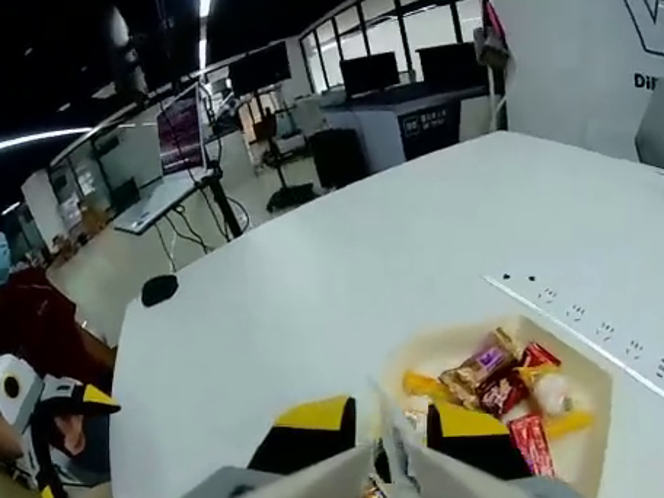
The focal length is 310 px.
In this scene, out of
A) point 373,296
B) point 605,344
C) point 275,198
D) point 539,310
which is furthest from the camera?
point 275,198

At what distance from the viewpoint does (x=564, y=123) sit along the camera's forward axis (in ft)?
5.606

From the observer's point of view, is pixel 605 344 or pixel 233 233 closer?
pixel 605 344

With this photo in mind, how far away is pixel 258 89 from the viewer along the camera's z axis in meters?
2.262

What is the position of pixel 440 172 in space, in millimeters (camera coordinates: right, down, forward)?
(243, -179, 658)

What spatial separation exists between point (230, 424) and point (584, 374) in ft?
1.144

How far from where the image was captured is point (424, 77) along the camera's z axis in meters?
3.147

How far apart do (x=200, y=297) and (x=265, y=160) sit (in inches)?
166.05

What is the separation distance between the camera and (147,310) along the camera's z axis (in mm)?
530

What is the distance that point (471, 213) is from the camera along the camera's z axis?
0.478 metres

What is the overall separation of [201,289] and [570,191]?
28.25 inches

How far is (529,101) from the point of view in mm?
1873

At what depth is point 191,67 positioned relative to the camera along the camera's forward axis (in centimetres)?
472.7

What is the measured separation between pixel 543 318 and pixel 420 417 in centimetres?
17.7

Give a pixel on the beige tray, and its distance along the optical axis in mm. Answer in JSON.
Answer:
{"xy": [593, 436], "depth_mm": 134}

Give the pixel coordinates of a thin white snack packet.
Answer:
[396, 462]

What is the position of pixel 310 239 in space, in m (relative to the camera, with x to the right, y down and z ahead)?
(-0.038, -0.017, 0.554)

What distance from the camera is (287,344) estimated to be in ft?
1.167
